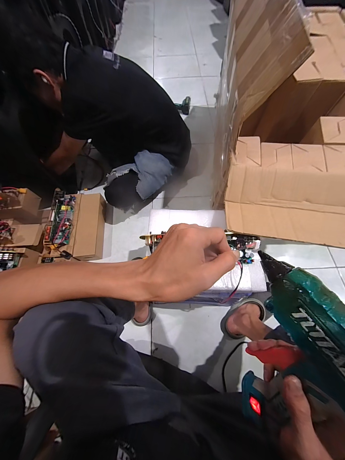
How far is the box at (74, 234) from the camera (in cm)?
74.3
